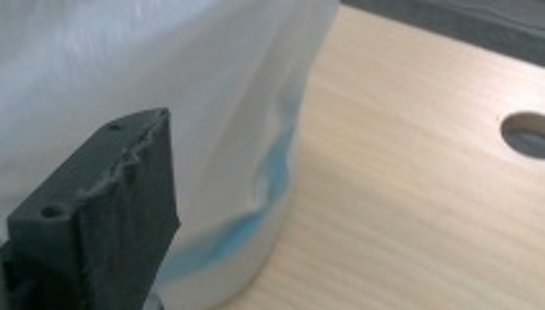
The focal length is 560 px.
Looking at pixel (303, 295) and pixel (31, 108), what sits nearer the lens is pixel (31, 108).
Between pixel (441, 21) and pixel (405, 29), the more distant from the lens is pixel (441, 21).
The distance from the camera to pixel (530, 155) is 0.393 m.
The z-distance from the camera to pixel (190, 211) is 0.219 m.
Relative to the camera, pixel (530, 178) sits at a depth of 0.367 m.
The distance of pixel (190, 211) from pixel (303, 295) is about 0.127 m.
